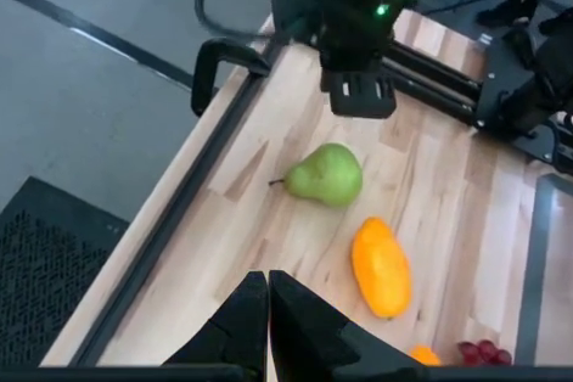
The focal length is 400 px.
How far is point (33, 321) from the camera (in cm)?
63.6
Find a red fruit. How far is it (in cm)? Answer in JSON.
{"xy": [487, 349], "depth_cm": 42.1}
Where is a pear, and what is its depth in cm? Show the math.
Location: (321, 179)
Edges: (304, 159), (339, 206)
Size in the image = sqrt((339 - 304)**2 + (206 - 159)**2) = 59 px
True size ~ 6.9 cm
Depth = focal length * true size / size in the image = 400 * 6.9 / 59 = 46.8 cm
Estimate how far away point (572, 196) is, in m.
0.573
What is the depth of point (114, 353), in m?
0.390
